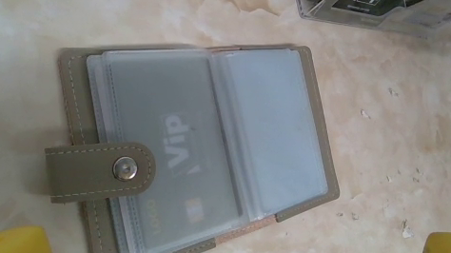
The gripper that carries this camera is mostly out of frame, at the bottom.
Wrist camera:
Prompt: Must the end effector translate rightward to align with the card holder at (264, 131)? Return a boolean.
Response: true

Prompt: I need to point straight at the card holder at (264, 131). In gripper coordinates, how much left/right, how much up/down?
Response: right: 0.6 inches / down: 1.3 inches

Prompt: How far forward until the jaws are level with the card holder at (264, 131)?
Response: 4.7 inches

